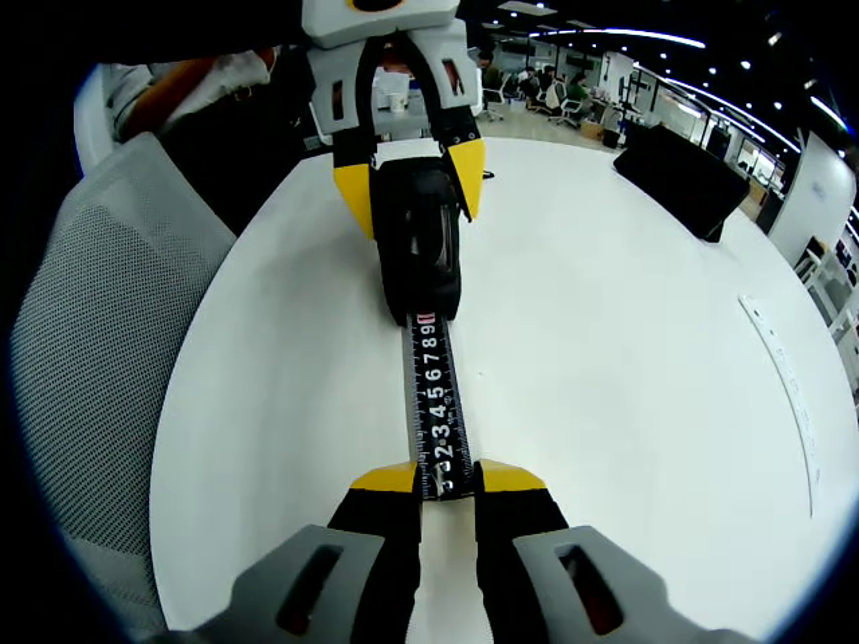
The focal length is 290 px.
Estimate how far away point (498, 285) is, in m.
0.20
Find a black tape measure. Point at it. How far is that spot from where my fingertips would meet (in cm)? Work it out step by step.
Where the fingertips would meet: at (448, 459), depth ≈ 12.5 cm
Black tape measure: at (439, 428), depth ≈ 12.6 cm
Forward = object depth - fingertip depth = 12.6 - 12.5 = 0.1 cm
Right of the fingertips ≈ -0.4 cm
Down from the fingertips ≈ -1.6 cm
Total distance = √(forward² + right² + down²) = √(0.1² + (-0.4)² + (-1.6)²) = 1.7 cm
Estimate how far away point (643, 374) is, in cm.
14.9
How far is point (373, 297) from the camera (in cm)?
19.3
